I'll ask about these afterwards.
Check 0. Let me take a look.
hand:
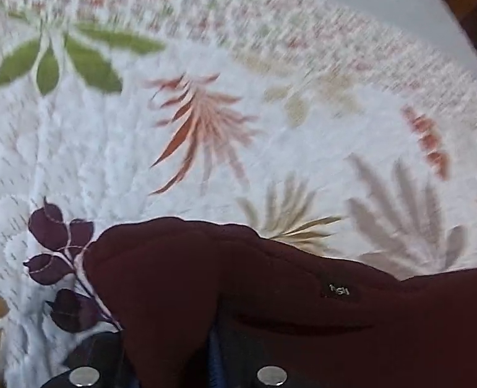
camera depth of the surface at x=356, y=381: 6 in
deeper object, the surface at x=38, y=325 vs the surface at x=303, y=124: the surface at x=303, y=124
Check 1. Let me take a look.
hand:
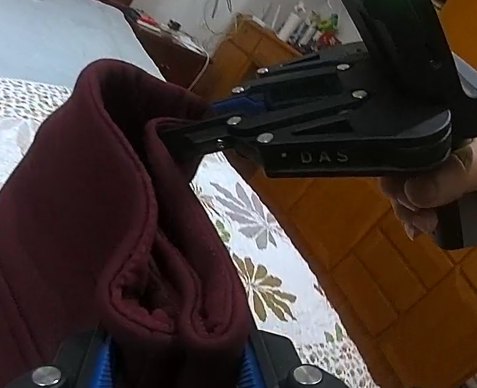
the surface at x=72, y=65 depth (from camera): 34 in
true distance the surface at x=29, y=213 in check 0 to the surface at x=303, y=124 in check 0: 9 in
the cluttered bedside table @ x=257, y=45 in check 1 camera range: 86 in
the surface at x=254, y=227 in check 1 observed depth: 29 in
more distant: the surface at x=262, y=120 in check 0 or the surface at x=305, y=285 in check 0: the surface at x=262, y=120 in check 0
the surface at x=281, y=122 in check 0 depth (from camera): 12 in
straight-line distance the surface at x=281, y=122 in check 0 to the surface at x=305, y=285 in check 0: 7 in
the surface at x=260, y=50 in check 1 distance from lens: 85 in
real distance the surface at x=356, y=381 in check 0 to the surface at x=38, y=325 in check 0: 6 in
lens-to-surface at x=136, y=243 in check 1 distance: 4 in
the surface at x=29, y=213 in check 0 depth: 7 in
